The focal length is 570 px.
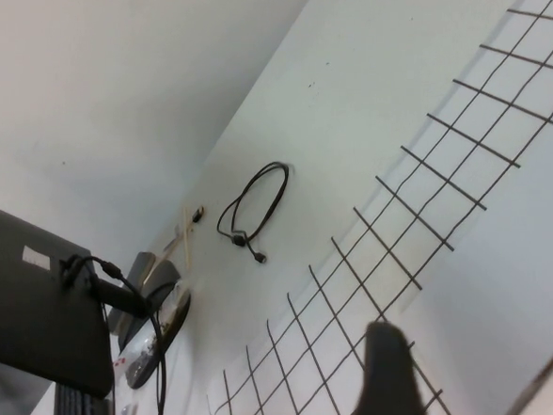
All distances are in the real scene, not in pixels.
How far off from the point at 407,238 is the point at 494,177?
92 millimetres

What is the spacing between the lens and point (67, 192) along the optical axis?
3.985 ft

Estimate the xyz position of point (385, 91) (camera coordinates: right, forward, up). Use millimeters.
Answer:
(130, 683, 138)

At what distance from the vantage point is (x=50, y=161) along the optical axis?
1.179 meters

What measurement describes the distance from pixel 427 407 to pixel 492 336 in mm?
64

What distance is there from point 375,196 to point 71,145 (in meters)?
0.794

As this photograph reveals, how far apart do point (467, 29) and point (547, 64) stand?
144 mm

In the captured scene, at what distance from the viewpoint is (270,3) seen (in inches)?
45.73

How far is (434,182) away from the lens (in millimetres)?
523

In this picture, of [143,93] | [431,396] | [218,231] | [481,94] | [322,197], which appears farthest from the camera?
[143,93]

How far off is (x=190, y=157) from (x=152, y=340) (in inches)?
19.30

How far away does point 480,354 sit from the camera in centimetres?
36.8

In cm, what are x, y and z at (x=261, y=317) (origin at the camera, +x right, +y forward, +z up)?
(-1.7, 65.2, -12.6)

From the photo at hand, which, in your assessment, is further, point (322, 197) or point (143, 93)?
point (143, 93)

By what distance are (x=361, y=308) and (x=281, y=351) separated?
116 millimetres

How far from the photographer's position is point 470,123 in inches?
20.59

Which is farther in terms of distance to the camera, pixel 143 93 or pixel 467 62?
pixel 143 93

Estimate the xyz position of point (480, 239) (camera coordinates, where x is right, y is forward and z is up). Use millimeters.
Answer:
(149, 418, -23)

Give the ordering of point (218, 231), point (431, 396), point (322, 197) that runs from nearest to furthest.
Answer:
point (431, 396) < point (322, 197) < point (218, 231)

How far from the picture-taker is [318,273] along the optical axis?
60.3cm

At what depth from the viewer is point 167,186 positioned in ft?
4.155

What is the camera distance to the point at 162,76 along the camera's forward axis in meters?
1.176

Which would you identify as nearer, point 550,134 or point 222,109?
point 550,134
